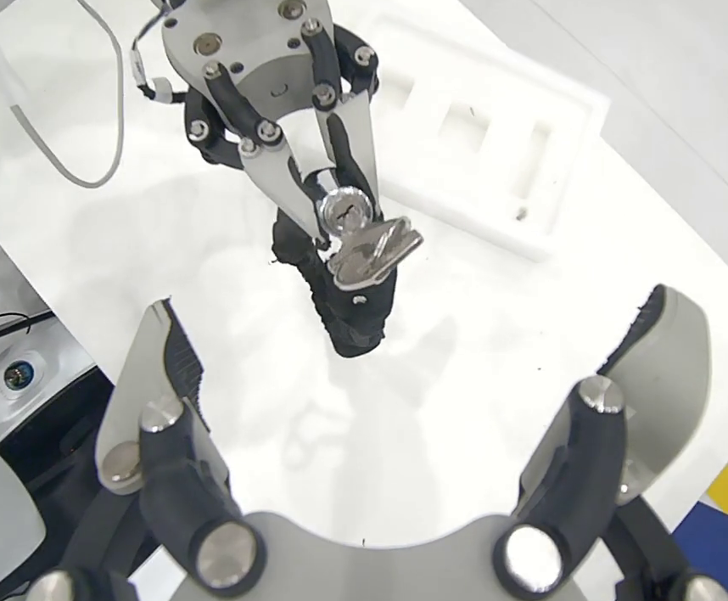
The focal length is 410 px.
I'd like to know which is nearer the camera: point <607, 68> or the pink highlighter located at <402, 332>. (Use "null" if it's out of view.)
null
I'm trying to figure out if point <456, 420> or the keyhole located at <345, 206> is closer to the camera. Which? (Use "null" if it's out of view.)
The keyhole located at <345, 206>
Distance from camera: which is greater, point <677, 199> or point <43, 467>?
Point <677, 199>
